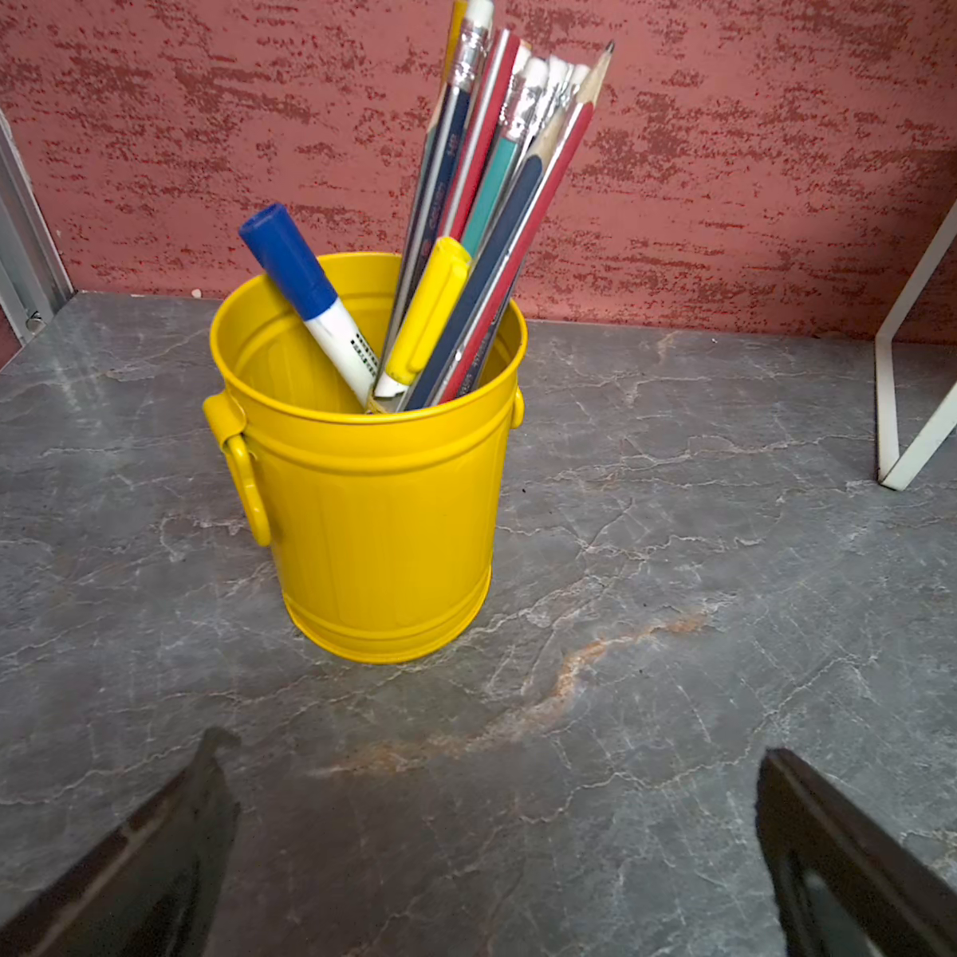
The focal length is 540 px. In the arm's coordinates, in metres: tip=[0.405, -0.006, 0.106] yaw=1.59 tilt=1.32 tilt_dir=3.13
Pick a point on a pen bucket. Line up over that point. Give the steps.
Pen bucket: pixel (367, 493)
Where the gripper would land: (458, 918)
Error right in the image: about -0.035 m
Error up in the image: about 0.072 m
Image right, in the arm's axes = (cos(yaw), sin(yaw)) = (cos(1.59), sin(1.59)) = (-0.019, 1.000)
Image up, in the arm's axes = (-sin(yaw), cos(yaw)) = (-1.000, -0.019)
Move = error right * image right + error up * image up = -0.035 * (-0.019, 1.000) + 0.072 * (-1.000, -0.019) = (-0.071, -0.036) m
Goal = tip + move = (0.405, -0.006) + (-0.071, -0.036) = (0.334, -0.042) m
Distance to move = sqrt((-0.071)^2 + (-0.036)^2) = 0.080 m
Already lined up (within 0.02 m)? 0.080 >= 0.02, so no
